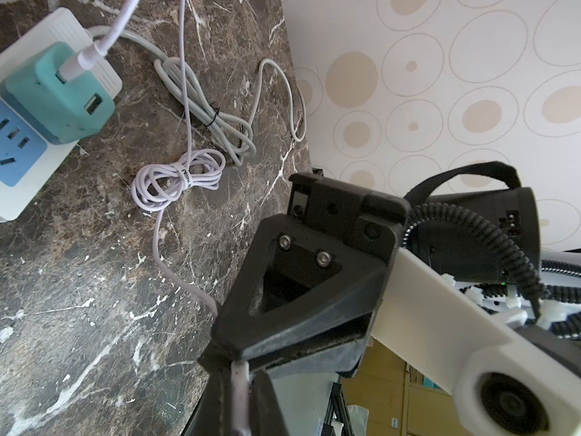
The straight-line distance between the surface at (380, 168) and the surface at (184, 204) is 561 millimetres.
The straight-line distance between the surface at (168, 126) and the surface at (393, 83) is 518 millimetres.
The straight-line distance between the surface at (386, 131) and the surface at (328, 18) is 253 millimetres.
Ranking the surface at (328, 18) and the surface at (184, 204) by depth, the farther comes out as the surface at (328, 18).
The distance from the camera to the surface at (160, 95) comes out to 287 millimetres.
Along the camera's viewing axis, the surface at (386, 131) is 713 millimetres out.
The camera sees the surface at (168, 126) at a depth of 297 millimetres.
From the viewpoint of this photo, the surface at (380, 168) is 765 millimetres away.
